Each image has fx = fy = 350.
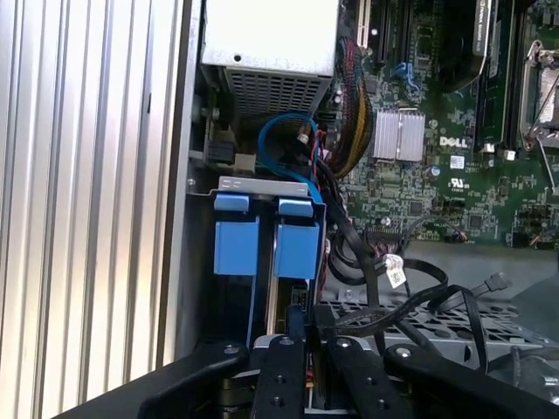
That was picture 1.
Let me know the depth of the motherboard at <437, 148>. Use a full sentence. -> From the viewpoint of this photo, the motherboard at <437, 148> is 12.3 in away.
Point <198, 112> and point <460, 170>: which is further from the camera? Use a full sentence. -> Measured from the camera, the farther of point <198, 112> and point <460, 170> is point <460, 170>.
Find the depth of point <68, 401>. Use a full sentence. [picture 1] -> Relative to the camera, point <68, 401> sits at a depth of 12.9 in.
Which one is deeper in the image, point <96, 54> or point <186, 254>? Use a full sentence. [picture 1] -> Between point <186, 254> and point <96, 54>, the greater distance from the camera belongs to point <96, 54>.
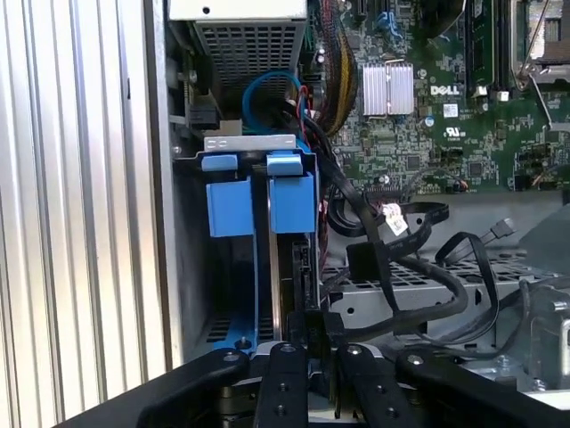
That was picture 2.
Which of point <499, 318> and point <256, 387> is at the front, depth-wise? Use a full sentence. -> Between point <256, 387> and point <499, 318>, the nearer to the camera turns out to be point <256, 387>.
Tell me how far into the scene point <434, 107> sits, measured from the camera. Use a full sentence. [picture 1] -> Judging by eye, point <434, 107> is 12.2 in from the camera.
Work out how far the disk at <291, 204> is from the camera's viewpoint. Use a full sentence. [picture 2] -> The camera is separated from the disk at <291, 204> by 6.6 in.
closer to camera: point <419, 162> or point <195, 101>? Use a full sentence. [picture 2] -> In the comparison between point <419, 162> and point <195, 101>, the closer to the camera is point <195, 101>.
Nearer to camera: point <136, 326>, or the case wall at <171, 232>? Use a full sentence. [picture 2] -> Comparing point <136, 326> with the case wall at <171, 232>, the nearer to the camera is the case wall at <171, 232>.
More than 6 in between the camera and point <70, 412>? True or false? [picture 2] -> true
